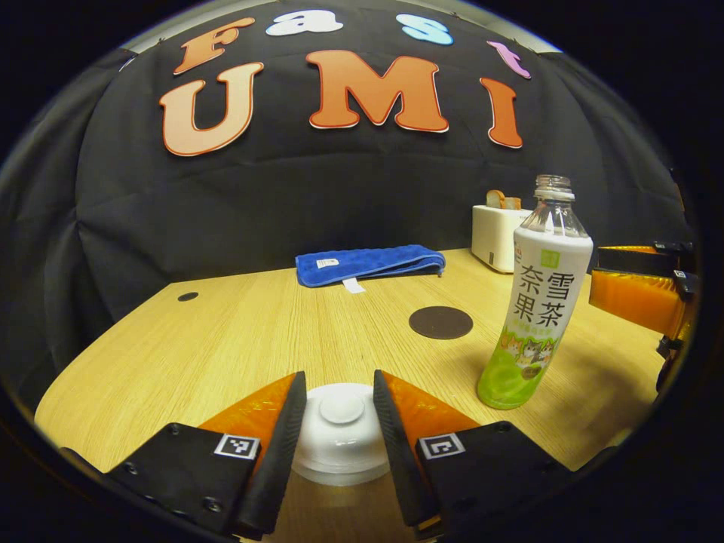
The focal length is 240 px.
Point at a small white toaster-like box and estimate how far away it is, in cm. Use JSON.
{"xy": [498, 221], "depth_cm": 42.7}
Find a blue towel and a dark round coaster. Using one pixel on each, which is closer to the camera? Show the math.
Blue towel: at (363, 262), depth ≈ 56.5 cm
Dark round coaster: at (441, 323), depth ≈ 32.0 cm
Depths: 32.0 < 56.5
Answer: dark round coaster
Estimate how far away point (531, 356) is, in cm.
12.3
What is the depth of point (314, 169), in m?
0.52
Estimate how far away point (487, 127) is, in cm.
44.5
